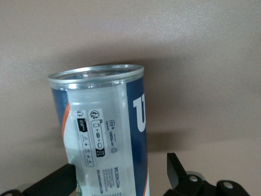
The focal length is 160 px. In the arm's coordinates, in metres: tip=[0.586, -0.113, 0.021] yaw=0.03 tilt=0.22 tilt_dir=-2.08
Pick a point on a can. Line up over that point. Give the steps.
Can: at (101, 123)
Spot straight below the gripper: (120, 155)
Error right in the picture ≈ -0.005 m
Error up in the picture ≈ 0.056 m
Picture right, in the arm's axes = (cos(yaw), sin(yaw)) = (cos(0.03), sin(0.03)) = (1.000, 0.030)
Picture up, in the arm's axes = (-sin(yaw), cos(yaw)) = (-0.030, 1.000)
Move = error right × picture right + error up × picture up = -0.005 × (1.000, 0.030) + 0.056 × (-0.030, 1.000) = (-0.007, 0.056) m
Target = tip + move = (0.586, -0.113) + (-0.007, 0.056) = (0.579, -0.057) m
Distance to move = √((-0.007)² + 0.056²) = 0.056 m
Already lined up (within 0.02 m)? 0.056 ≥ 0.02, so no
